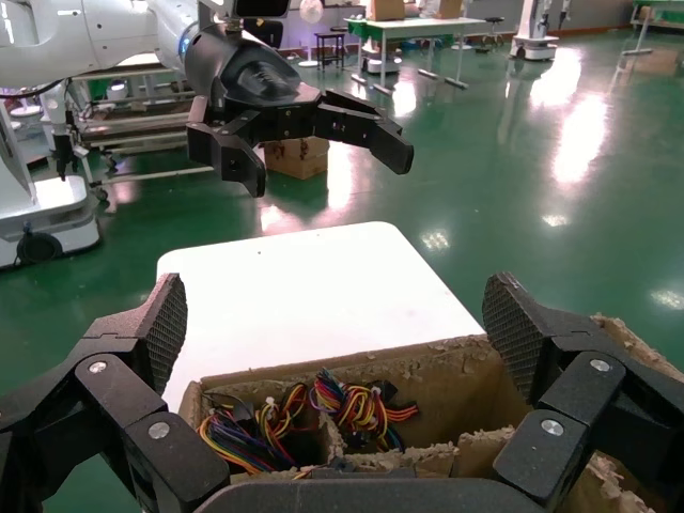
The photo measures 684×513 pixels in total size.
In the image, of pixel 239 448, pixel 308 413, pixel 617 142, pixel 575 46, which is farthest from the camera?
pixel 575 46

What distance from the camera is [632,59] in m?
5.939

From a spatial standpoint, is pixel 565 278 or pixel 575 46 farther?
pixel 575 46

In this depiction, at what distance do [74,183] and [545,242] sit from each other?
7.891ft

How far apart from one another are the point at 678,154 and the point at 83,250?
386.9cm

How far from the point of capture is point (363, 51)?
6.229 meters

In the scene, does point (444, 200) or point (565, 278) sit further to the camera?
point (444, 200)

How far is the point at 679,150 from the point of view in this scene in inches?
135.99

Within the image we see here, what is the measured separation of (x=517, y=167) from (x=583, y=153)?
1.869 ft

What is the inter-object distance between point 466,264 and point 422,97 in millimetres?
2979

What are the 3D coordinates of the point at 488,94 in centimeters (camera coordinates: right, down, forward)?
(145.4, -161.6, 479.5)

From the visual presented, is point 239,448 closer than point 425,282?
Yes

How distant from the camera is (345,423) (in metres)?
0.377

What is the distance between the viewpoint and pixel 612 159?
331.8cm

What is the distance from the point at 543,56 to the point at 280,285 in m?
6.263

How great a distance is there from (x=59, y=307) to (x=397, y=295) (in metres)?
1.738

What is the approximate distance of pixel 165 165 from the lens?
3505mm

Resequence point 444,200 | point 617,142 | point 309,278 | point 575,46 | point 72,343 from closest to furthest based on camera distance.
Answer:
point 309,278 → point 72,343 → point 444,200 → point 617,142 → point 575,46

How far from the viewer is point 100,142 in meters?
3.016

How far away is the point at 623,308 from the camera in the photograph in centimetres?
201.1

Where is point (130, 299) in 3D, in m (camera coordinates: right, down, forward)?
(-0.972, 0.200, 2.063)

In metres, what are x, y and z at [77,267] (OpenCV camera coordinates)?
(-1.355, 0.058, 2.272)

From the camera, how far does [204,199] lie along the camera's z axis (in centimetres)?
294.3
